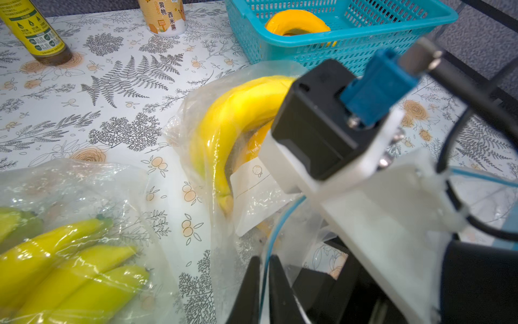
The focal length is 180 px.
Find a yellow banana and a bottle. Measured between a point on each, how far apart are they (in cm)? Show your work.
Yellow banana: pixel (98, 259), depth ≈ 14.7 cm
Bottle: pixel (45, 36), depth ≈ 25.2 cm
Offset in the image plane ≈ 28.8 cm
Depth offset = 25.2 − 14.7 = 10.5 cm
Distance = √(offset in the image plane² + depth offset²) = √(28.8² + 10.5²) = 30.7 cm
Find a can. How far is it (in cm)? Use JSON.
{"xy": [164, 15], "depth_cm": 31.6}
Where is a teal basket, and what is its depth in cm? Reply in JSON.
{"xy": [394, 15], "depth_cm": 35.9}
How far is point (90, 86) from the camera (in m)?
0.267
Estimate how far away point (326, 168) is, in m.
0.061
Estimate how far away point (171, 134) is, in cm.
24.4
